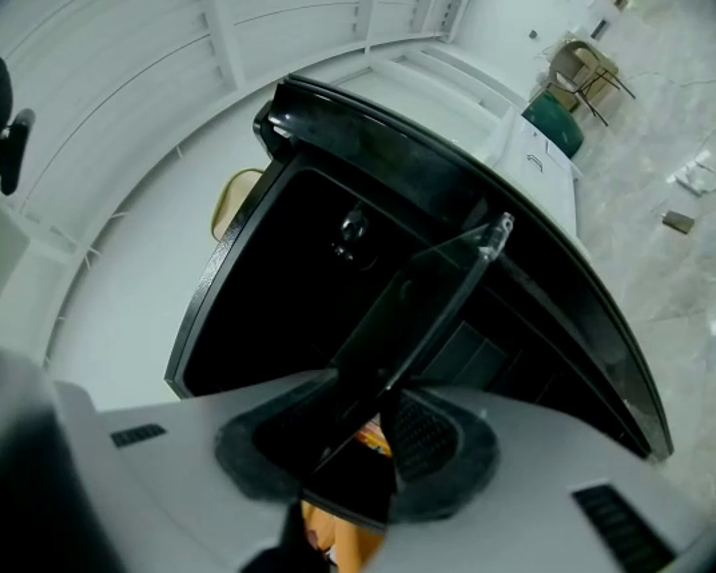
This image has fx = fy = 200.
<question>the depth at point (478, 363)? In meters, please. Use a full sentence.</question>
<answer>Along the camera's viewing axis, point (478, 363) is 0.430 meters out.</answer>
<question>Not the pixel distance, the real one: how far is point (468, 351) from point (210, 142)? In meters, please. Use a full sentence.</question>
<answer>The actual distance between point (468, 351) and point (210, 142) is close to 2.029 meters.</answer>
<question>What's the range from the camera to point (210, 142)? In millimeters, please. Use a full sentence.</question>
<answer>From where the picture was taken, point (210, 142) is about 1137 millimeters away.</answer>
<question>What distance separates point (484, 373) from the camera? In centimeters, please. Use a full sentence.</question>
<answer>Looking through the camera, point (484, 373) is about 43.0 centimeters away.</answer>
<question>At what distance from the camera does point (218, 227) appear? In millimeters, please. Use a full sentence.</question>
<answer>Measured from the camera, point (218, 227) is 208 millimeters away.</answer>
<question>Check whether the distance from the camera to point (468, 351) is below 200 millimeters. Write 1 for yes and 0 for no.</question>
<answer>0</answer>
